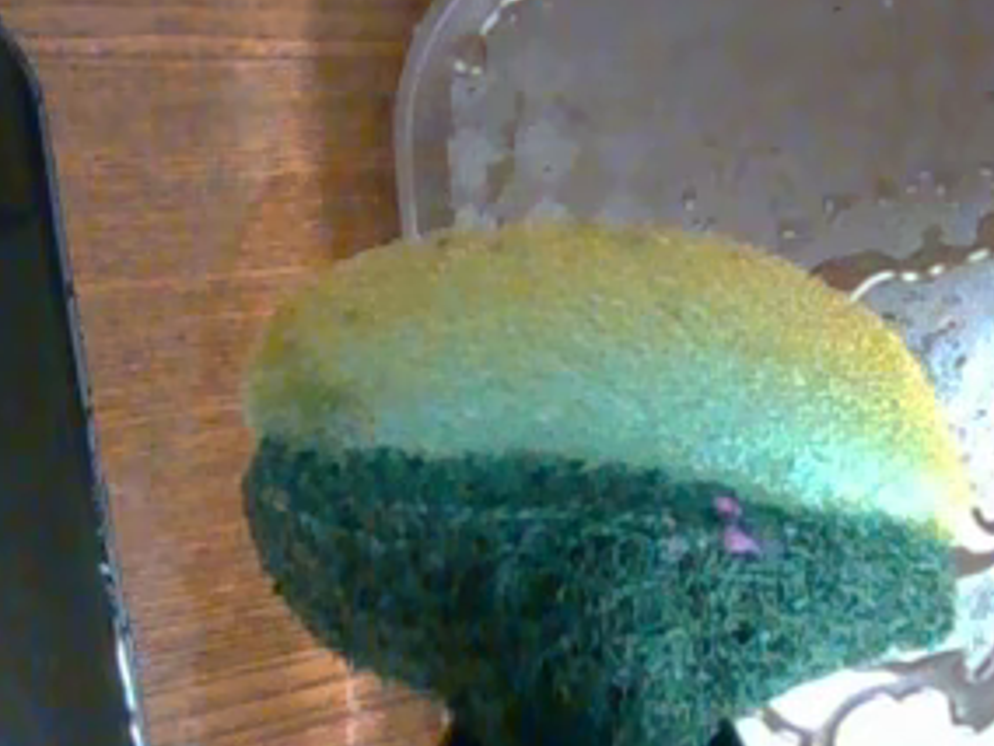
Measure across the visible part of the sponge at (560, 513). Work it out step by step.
Real size: about 4.4 cm
Edges: (363, 667), (840, 295)
Size in pixels = sqrt((840 - 363)^2 + (667 - 295)^2) = 605 px
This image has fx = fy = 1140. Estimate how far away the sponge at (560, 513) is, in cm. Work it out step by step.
Distance from the camera = focal length * real size / size in pixels = 1140 * 4.4 / 605 = 8.3 cm
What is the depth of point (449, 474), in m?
0.08
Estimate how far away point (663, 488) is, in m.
0.08
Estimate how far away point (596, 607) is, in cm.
7.4
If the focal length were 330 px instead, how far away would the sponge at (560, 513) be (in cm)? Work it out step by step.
Distance from the camera = focal length * real size / size in pixels = 330 * 4.4 / 605 = 2.4 cm
